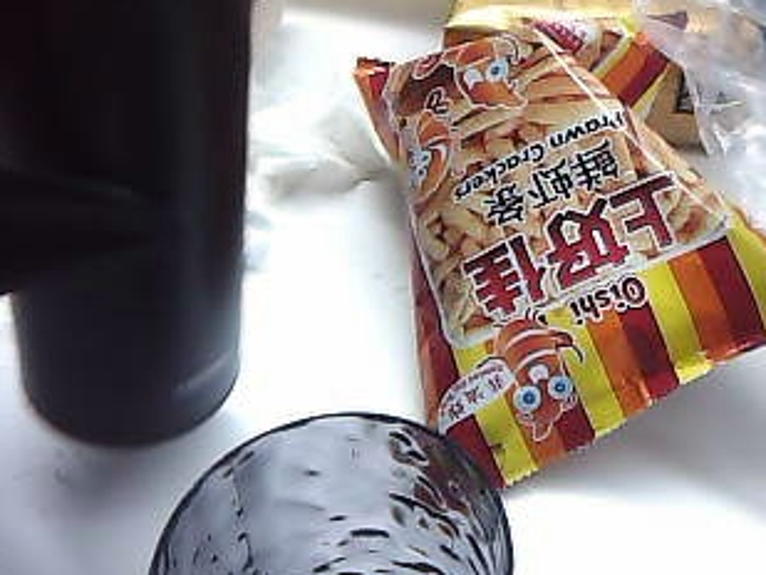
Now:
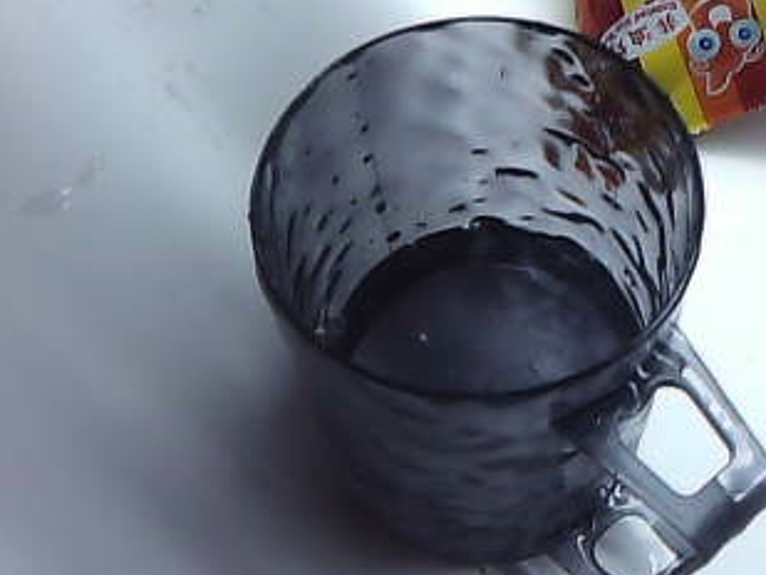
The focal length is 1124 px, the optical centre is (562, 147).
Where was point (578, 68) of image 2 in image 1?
[414, 446]
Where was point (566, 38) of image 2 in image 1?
[403, 424]
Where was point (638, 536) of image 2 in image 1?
out of view
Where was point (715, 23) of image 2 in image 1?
[535, 380]
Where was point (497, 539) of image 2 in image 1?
out of view
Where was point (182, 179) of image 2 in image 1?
[72, 560]
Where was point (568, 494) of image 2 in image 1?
out of view
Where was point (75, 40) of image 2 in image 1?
out of view
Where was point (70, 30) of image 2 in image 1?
out of view
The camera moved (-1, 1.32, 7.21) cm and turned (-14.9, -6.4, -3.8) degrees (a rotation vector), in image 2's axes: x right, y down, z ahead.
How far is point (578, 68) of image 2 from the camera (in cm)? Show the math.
In image 1: (414, 446)
Lens distortion: small
Corrected for the turn = (414, 446) rotated by (14.9, 6.4, 3.8) degrees = (535, 140)
Shift in y = 140 − 68 = 72 px
Pixels from centre = 140 − 147 = -7 px
Depth = (focal length × move down − pixels from centre × move ahead) / shift = (1124 × 1.32 − (-7) × 7.21) / 72 = (1483.68 − (-50.47)) / 72 = 1534.15 / 72 = 21.3 cm
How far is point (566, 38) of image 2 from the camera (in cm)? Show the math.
In image 1: (403, 424)
Lens distortion: small
Corrected for the turn = (403, 424) rotated by (14.9, 6.4, 3.8) degrees = (525, 118)
Shift in y = 118 − 38 = 80 px
Pixels from centre = 118 − 147 = -29 px
Depth = (focal length × move down − pixels from centre × move ahead) / shift = (1124 × 1.32 − (-29) × 7.21) / 80 = (1483.68 − (-209.09)) / 80 = 1692.77 / 80 = 21.2 cm
